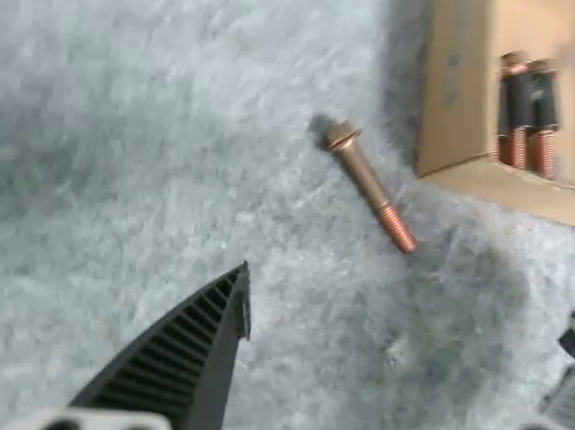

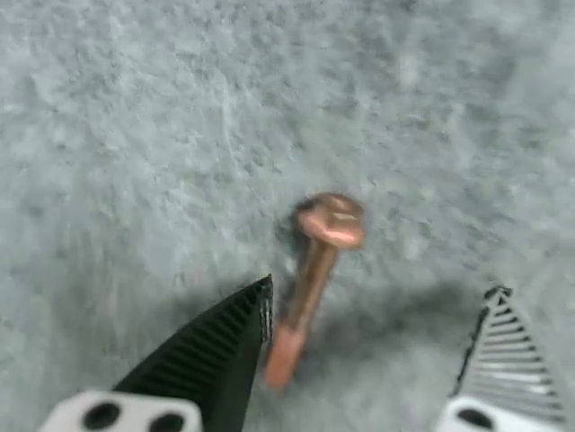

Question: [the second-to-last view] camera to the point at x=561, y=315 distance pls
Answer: approximately 27.2 cm

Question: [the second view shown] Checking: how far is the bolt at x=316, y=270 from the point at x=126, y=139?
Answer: approximately 7.1 cm

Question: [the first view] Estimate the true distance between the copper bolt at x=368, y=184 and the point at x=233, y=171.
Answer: approximately 6.8 cm

